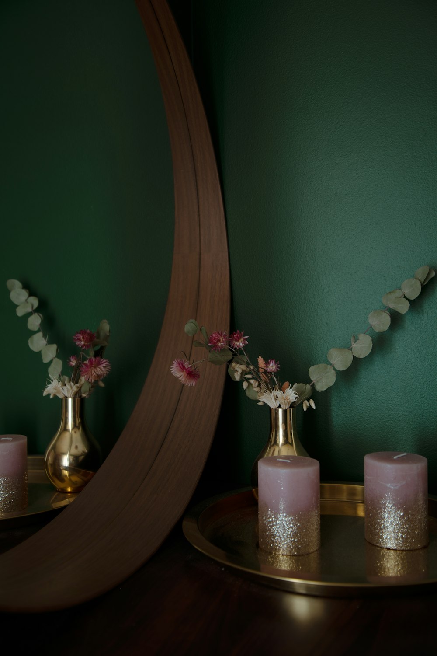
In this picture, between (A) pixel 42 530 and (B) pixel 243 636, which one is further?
(A) pixel 42 530

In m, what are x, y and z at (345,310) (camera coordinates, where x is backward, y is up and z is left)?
(-0.85, 0.03, -0.21)

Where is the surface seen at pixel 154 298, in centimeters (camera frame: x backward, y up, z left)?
(-102, 6, 12)

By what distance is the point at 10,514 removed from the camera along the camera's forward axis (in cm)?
79

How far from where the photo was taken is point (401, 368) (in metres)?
0.80

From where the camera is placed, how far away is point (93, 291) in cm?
109

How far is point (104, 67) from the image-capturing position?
1.07 m

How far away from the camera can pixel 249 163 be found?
933 mm

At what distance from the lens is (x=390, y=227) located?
0.81m

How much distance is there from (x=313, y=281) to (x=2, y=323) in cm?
72

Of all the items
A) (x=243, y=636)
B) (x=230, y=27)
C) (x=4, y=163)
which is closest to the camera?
(x=243, y=636)

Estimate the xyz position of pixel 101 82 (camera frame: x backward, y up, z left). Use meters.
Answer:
(-1.08, 0.51, 0.24)

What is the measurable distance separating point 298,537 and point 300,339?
35cm

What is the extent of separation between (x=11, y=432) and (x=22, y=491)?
39 cm

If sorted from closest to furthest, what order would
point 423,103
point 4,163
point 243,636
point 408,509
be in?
point 243,636 < point 408,509 < point 423,103 < point 4,163

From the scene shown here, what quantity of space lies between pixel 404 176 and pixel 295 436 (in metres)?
0.43

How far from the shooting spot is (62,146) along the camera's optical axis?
113cm

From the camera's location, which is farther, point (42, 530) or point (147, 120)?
point (147, 120)

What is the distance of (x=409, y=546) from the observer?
63cm

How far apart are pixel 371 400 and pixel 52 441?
0.55 metres

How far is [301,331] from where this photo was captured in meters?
0.88

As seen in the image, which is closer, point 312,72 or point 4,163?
point 312,72

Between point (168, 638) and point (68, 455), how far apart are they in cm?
47
